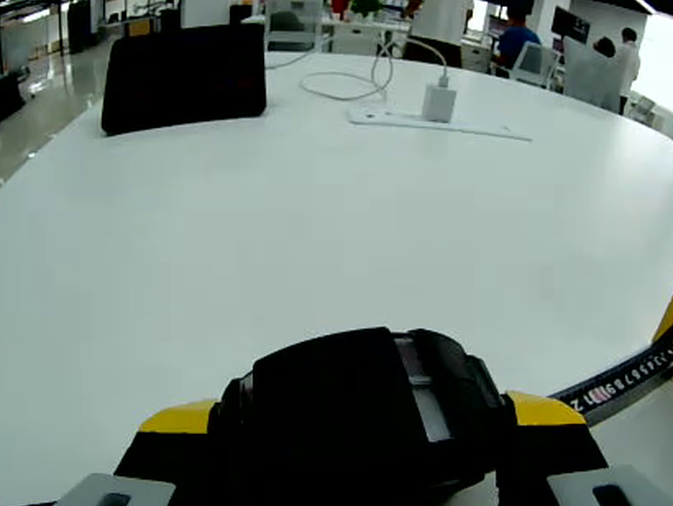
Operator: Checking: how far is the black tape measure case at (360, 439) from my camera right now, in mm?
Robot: Roughly 61 millimeters
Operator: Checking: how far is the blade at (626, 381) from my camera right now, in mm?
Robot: Roughly 143 millimeters
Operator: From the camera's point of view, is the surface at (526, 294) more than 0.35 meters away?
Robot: No
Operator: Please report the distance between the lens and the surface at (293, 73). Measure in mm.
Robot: Roughly 638 millimeters
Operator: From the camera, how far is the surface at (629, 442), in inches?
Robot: Roughly 4.8 inches
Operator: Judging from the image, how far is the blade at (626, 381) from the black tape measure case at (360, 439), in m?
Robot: Roughly 0.189 meters
